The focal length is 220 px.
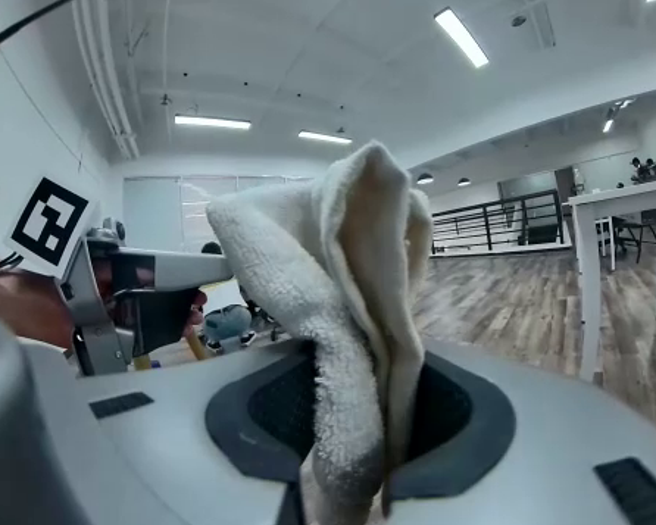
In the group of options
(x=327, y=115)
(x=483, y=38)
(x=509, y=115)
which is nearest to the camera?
(x=483, y=38)

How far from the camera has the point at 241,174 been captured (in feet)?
13.86

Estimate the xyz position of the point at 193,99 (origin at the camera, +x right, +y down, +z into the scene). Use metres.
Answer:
(-2.427, -2.657, 2.965)

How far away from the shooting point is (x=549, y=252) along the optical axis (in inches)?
97.83

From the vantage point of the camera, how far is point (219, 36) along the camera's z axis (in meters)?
1.94

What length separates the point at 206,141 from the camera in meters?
3.70

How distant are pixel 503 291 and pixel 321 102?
4528 mm

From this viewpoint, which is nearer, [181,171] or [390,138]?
[181,171]

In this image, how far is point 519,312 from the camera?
50.76 inches

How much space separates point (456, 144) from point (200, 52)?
4607mm

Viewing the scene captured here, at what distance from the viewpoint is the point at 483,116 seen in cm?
284.8

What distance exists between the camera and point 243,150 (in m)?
4.12

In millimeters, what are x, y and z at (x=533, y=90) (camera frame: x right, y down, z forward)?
(3293, -2704, 2004)

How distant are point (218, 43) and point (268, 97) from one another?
140.6cm

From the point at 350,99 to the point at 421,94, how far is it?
4.938ft

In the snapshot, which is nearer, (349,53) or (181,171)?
(349,53)

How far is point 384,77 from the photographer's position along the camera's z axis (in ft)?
10.15
